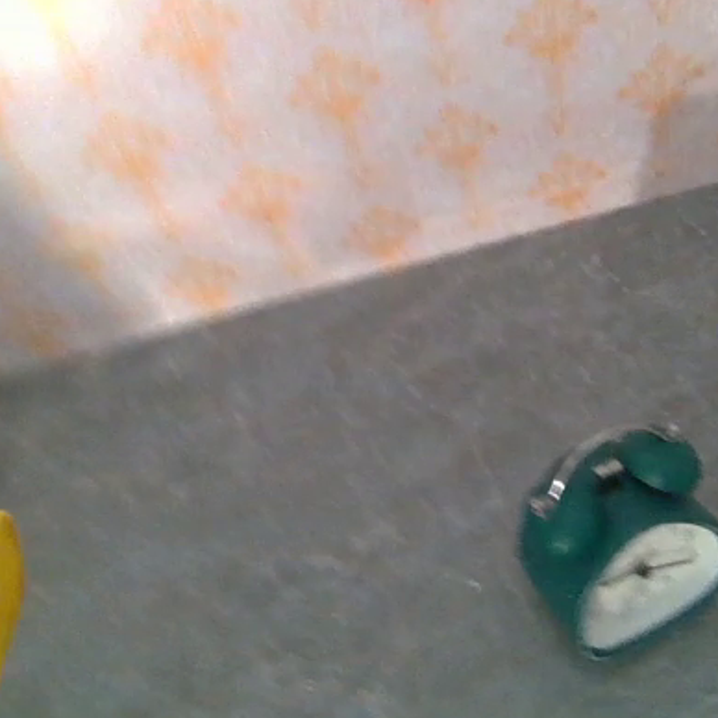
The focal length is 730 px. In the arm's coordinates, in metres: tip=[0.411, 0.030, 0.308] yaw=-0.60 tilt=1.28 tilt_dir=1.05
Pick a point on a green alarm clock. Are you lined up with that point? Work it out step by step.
Green alarm clock: pixel (626, 550)
Spot straight below the gripper: below the picture
Offset right in the picture ≈ 0.048 m
Offset up in the picture ≈ 0.095 m
Picture right, in the arm's axes = (cos(yaw), sin(yaw)) = (cos(-0.60), sin(-0.60)) = (0.825, -0.565)
Picture up, in the arm's axes = (-sin(yaw), cos(yaw)) = (0.565, 0.825)
Move = offset right × picture right + offset up × picture up = 0.048 × (0.825, -0.565) + 0.095 × (0.565, 0.825) = (0.093, 0.051) m
New position = tip + move = (0.411, 0.030) + (0.093, 0.051) = (0.504, 0.081) m
Length of the move = √(0.093² + 0.051²) = 0.106 m
Lined up (within 0.02 m)? 0.106 ≥ 0.02, so no
